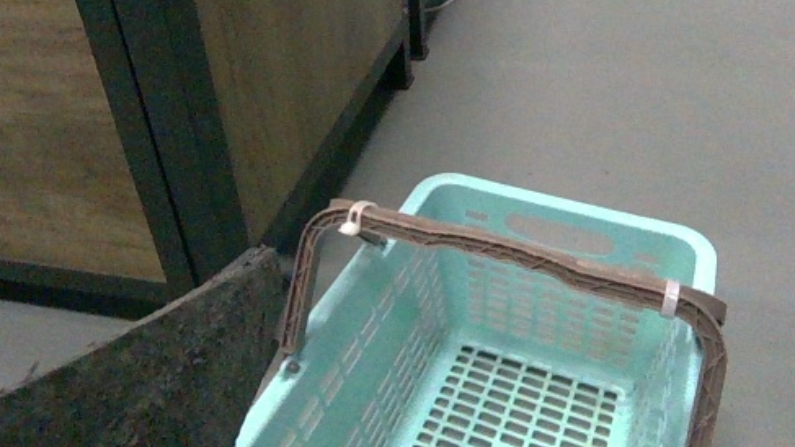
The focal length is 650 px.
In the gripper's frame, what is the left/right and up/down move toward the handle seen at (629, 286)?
Right by 79 mm / down by 192 mm

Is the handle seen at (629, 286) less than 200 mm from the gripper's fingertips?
No

